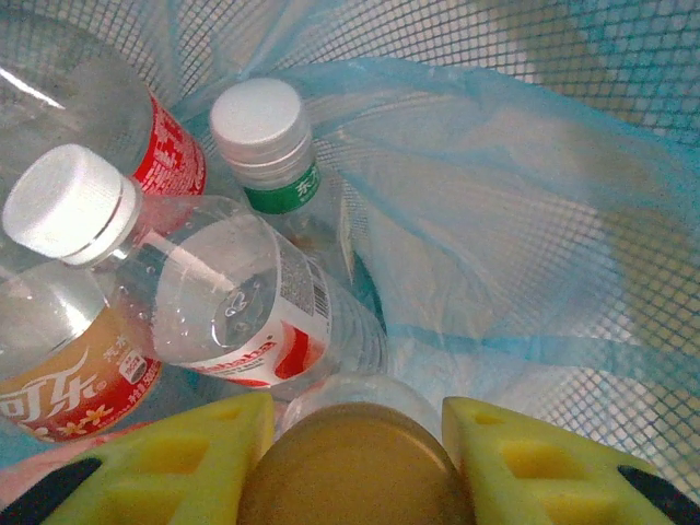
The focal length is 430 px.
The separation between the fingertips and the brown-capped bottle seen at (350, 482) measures 2.8 centimeters.
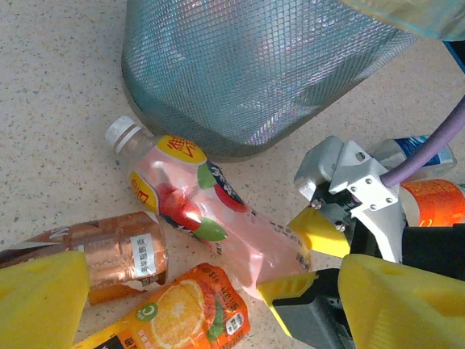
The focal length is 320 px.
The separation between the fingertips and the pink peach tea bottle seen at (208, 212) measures 15.0 centimeters.
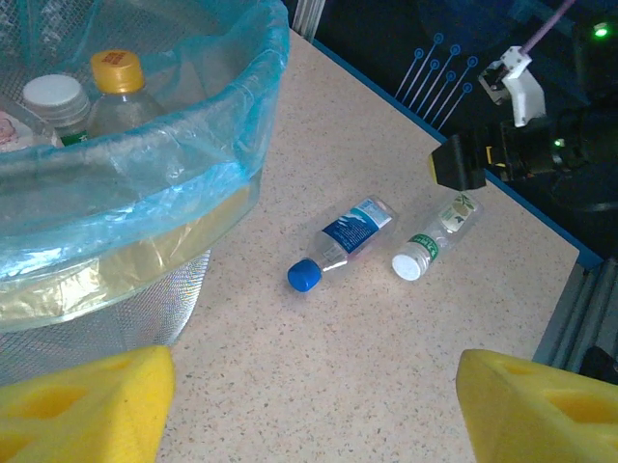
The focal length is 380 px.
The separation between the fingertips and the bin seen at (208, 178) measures 7.8 centimeters.
